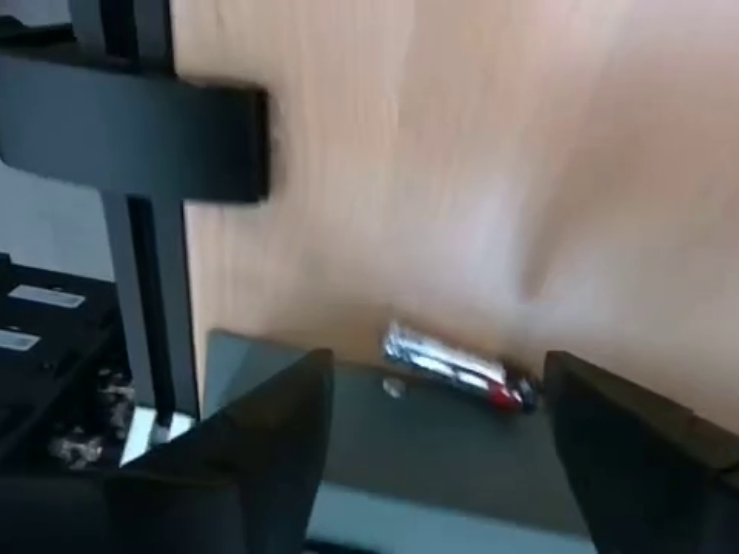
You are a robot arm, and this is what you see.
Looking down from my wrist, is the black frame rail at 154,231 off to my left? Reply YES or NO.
YES.

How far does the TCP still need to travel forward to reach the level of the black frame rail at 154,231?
0.013 metres.

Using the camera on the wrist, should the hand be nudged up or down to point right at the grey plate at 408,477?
Down.

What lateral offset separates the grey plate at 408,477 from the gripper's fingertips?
0.007 metres to the left.

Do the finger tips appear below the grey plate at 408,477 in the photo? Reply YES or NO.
NO.

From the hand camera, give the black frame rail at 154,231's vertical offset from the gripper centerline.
0.027 metres up.

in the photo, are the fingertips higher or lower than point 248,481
Higher.

